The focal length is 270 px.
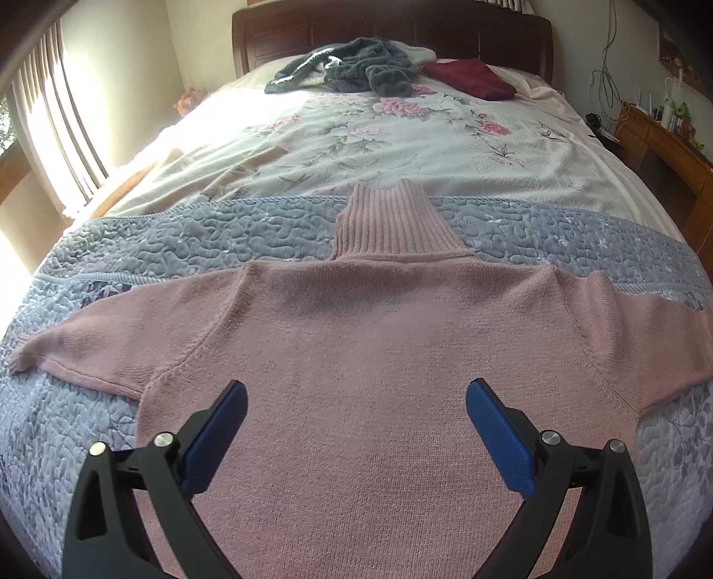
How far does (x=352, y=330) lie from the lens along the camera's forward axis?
24.9 cm

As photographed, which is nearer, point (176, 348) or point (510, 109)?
point (176, 348)

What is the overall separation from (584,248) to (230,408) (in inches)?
16.58

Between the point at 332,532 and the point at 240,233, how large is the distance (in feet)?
1.149

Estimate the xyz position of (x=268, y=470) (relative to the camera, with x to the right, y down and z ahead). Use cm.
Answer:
(-6.6, 12.7, 17.1)

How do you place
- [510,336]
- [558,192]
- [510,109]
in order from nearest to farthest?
1. [510,336]
2. [558,192]
3. [510,109]

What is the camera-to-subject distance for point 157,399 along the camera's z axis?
0.634 ft

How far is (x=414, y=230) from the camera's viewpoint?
0.298 m

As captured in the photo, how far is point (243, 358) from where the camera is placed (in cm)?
23.4

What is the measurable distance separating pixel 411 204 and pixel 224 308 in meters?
0.251

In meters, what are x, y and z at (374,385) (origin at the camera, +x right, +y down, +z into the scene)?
(0.014, 0.066, 0.213)

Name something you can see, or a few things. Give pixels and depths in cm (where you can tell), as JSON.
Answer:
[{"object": "floral sheet", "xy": [401, 133], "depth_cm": 50.0}, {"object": "headboard", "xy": [401, 31]}, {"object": "ribbed collar", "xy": [396, 222], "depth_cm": 30.9}, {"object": "pink sweater", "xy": [379, 401], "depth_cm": 20.5}, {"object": "dark grey garment", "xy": [356, 67]}]

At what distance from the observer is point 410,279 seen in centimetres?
26.9

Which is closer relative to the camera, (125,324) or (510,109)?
(125,324)

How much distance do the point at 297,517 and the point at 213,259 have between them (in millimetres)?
308

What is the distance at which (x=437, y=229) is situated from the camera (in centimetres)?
30.2

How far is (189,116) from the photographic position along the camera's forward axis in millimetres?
733

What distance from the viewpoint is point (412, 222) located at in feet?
0.996
